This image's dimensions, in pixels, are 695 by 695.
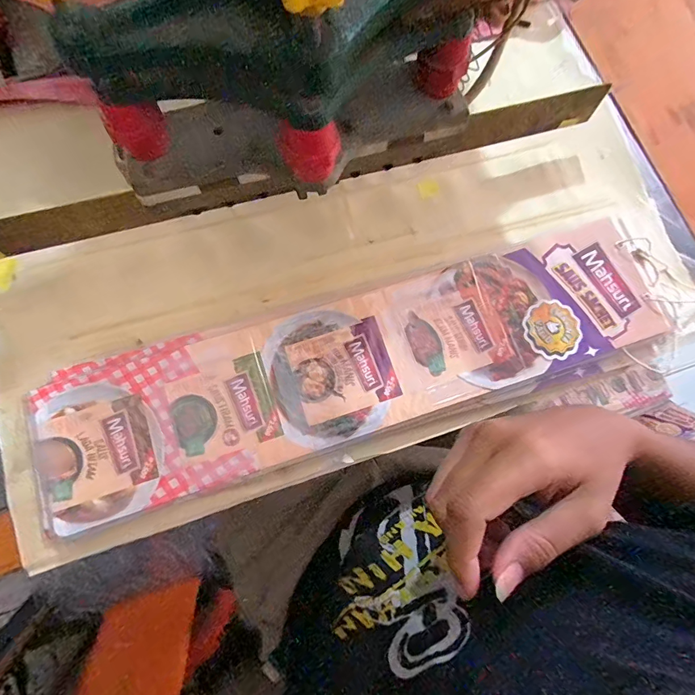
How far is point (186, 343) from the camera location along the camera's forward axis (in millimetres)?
363

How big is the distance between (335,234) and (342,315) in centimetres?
9.4

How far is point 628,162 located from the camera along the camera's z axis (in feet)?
1.42

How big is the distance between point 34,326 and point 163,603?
0.930 feet

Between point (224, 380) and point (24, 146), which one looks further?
point (24, 146)

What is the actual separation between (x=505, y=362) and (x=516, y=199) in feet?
0.61

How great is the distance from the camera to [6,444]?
0.36 m

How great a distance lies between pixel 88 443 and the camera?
338mm

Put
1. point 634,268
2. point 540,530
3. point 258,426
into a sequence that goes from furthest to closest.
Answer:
1. point 634,268
2. point 258,426
3. point 540,530

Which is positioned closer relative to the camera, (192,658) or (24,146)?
(192,658)

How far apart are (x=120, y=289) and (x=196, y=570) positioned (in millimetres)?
287

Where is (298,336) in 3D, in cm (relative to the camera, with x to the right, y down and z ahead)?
(-4.4, -0.9, 36.5)

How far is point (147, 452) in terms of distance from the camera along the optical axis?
13.34 inches

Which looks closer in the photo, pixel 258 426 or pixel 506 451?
pixel 506 451

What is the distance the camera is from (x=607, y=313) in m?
0.37

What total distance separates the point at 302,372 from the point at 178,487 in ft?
0.45

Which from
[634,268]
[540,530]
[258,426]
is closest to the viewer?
[540,530]

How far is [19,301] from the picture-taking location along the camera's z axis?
1.222 ft

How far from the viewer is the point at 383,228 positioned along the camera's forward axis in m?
0.41

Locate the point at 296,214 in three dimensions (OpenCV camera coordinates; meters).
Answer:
(-0.052, -0.135, 0.411)

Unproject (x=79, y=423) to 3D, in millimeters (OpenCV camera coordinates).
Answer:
(-226, 64, 341)

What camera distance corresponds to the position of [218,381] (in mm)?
355

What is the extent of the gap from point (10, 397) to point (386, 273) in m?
0.36
